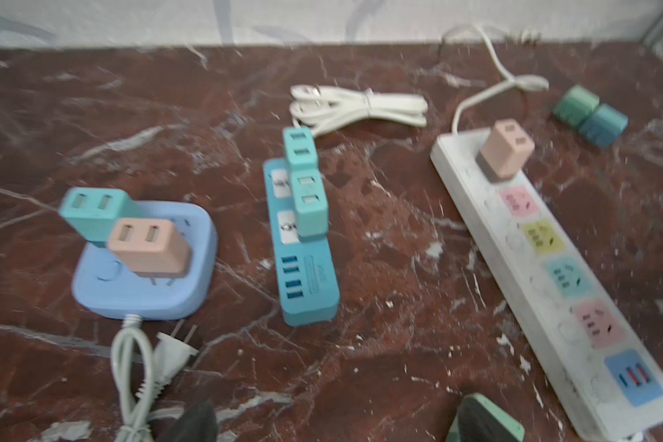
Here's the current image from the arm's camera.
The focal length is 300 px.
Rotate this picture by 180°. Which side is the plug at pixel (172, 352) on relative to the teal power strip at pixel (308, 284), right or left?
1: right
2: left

1

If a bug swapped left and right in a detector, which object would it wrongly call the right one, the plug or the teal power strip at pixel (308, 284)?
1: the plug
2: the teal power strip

1

